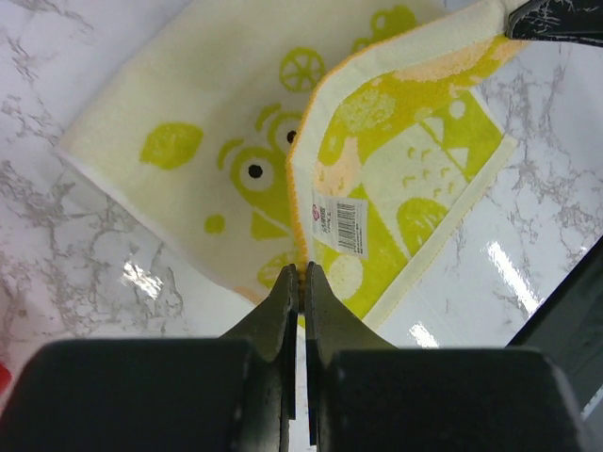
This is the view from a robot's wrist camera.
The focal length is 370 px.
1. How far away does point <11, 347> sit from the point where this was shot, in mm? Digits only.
221
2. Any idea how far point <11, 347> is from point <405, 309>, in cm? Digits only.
27.2
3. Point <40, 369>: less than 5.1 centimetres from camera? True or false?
true
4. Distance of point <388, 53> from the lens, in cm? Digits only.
19.6
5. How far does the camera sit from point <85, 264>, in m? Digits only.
0.229
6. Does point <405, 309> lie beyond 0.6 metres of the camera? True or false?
false
